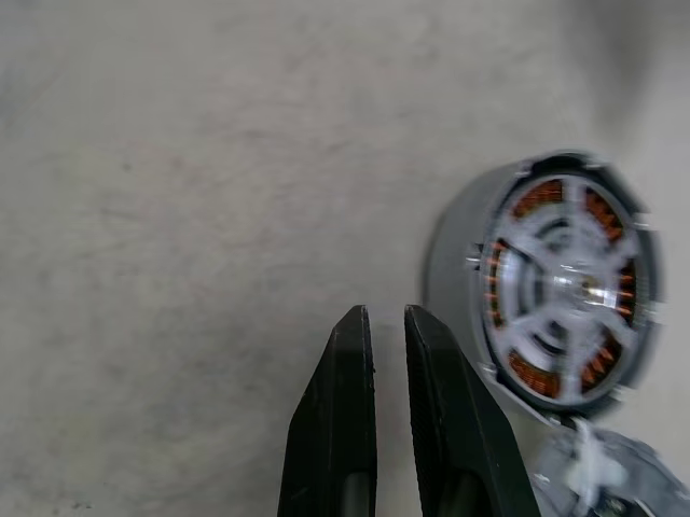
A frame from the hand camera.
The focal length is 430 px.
- quick q: the surface at (634, 481) farther from cam than the surface at (208, 312)? (yes/no)
= yes
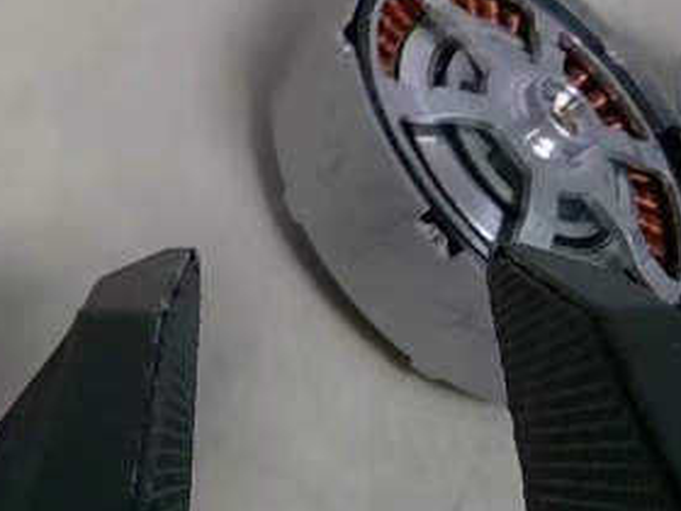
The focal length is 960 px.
- quick q: the surface at (23, 20) farther from cam than the surface at (110, 375)? (yes/no)
= yes
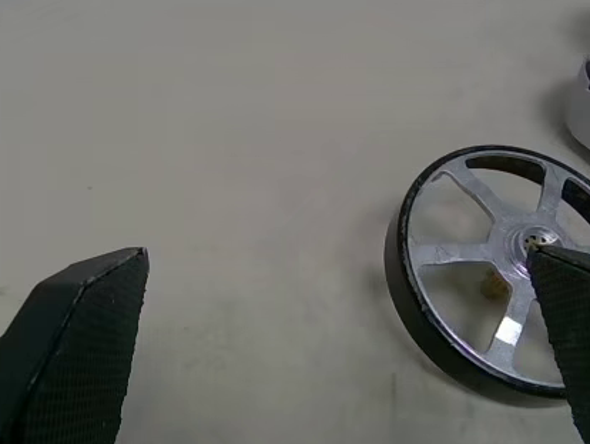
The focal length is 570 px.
- quick q: the surface at (566, 237) farther from cam than the surface at (563, 287)? (yes/no)
= yes
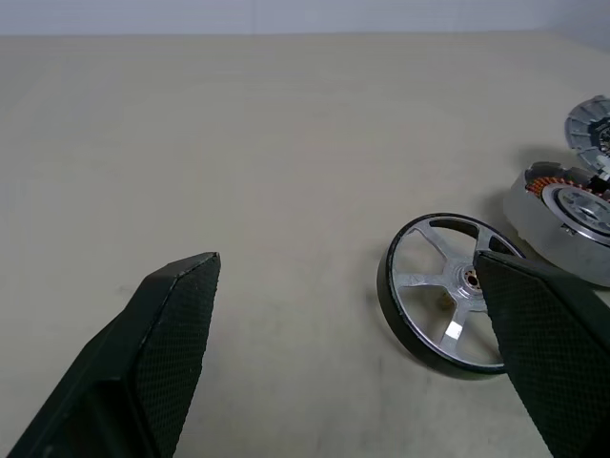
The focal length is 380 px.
- quick q: the surface at (537, 378) farther from cam than the surface at (590, 133)? (yes/no)
= no
